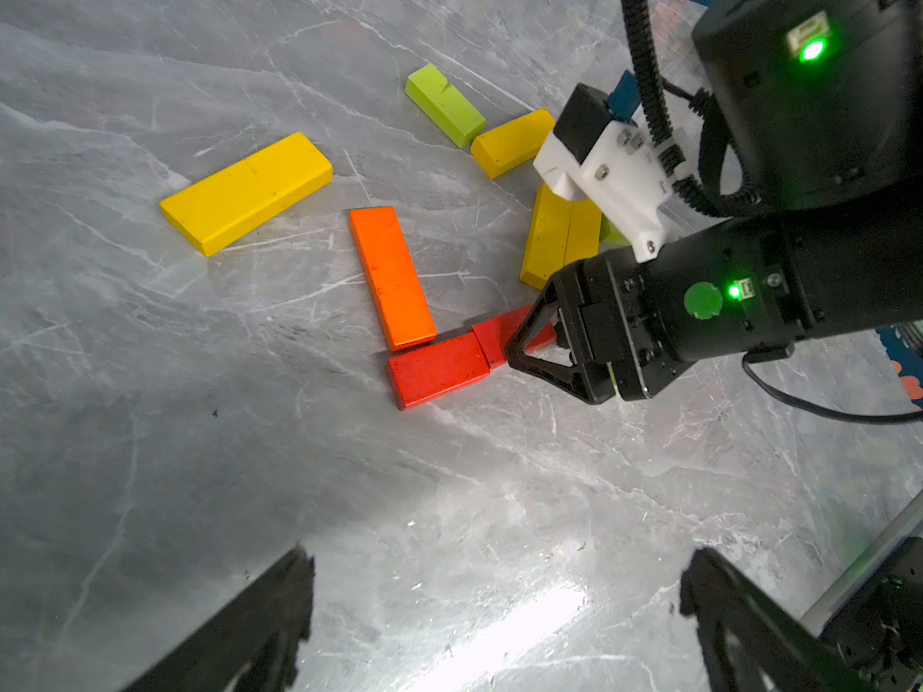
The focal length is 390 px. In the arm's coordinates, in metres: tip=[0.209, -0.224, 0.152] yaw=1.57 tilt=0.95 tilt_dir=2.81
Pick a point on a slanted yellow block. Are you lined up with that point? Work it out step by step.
Slanted yellow block: at (510, 145)
Where the gripper would land if lowered straight down: (401, 544)
Offset right in the picture ≈ 0.055 m
Offset up in the picture ≈ 0.285 m
Picture right, in the arm's axes = (cos(yaw), sin(yaw)) = (cos(1.57), sin(1.57)) = (0.001, 1.000)
Picture up, in the arm's axes = (-sin(yaw), cos(yaw)) = (-1.000, 0.001)
Move = offset right × picture right + offset up × picture up = 0.055 × (0.001, 1.000) + 0.285 × (-1.000, 0.001) = (-0.285, 0.055) m
New position = tip + move = (0.209, -0.224) + (-0.285, 0.055) = (-0.076, -0.169) m
Distance to move = √((-0.285)² + 0.055²) = 0.290 m
Lined up (within 0.02 m)? 0.290 ≥ 0.02, so no
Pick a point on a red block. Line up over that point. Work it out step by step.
Red block: at (444, 366)
Where the gripper would land if lowered straight down: (401, 544)
Offset right in the picture ≈ 0.012 m
Offset up in the picture ≈ 0.094 m
Picture right, in the arm's axes = (cos(yaw), sin(yaw)) = (cos(1.57), sin(1.57)) = (0.001, 1.000)
Picture up, in the arm's axes = (-sin(yaw), cos(yaw)) = (-1.000, 0.001)
Move = offset right × picture right + offset up × picture up = 0.012 × (0.001, 1.000) + 0.094 × (-1.000, 0.001) = (-0.094, 0.012) m
New position = tip + move = (0.209, -0.224) + (-0.094, 0.012) = (0.115, -0.212) m
Distance to move = √((-0.094)² + 0.012²) = 0.095 m
Lined up before the move (within 0.02 m)? 0.095 ≥ 0.02, so no
